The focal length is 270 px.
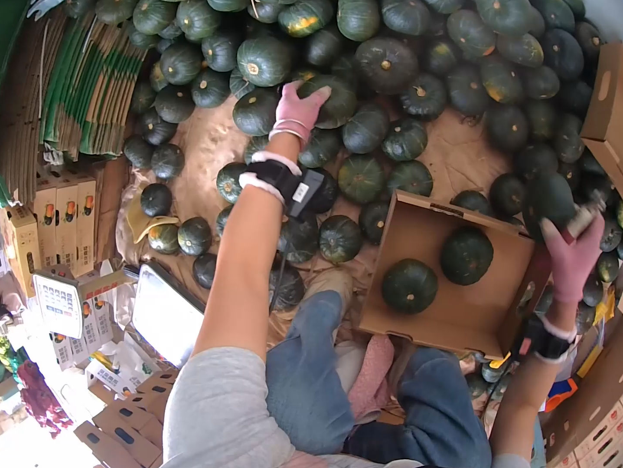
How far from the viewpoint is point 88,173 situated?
52.9 cm

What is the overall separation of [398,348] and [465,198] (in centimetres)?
37.6

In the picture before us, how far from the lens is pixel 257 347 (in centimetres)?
24.0

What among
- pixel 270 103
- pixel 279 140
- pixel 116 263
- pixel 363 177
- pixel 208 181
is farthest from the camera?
pixel 116 263

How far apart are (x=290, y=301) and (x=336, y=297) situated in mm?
138

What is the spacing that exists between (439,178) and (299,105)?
0.32 metres

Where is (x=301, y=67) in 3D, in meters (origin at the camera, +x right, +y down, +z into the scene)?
(-0.015, -0.328, 0.449)

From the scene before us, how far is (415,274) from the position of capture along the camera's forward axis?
432mm

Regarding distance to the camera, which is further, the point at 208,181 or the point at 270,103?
the point at 208,181

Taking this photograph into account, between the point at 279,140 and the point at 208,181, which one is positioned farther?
the point at 208,181

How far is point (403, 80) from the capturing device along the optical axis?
0.37 m

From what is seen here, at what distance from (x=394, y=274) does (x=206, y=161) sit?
49.2 cm

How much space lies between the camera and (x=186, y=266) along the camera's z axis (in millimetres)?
643

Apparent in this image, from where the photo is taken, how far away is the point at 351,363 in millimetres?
480

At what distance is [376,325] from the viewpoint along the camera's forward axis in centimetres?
46.3

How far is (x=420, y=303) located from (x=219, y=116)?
59.5 cm

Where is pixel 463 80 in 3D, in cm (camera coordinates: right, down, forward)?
(29.0, -28.4, 37.5)

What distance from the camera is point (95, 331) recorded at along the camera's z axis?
0.77 m

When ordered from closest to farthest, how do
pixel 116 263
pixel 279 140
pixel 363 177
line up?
pixel 279 140 < pixel 363 177 < pixel 116 263

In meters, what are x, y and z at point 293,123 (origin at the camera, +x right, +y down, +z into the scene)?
(-0.024, -0.155, 0.351)

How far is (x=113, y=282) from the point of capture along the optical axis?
2.020ft

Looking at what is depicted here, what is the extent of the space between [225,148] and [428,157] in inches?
17.73
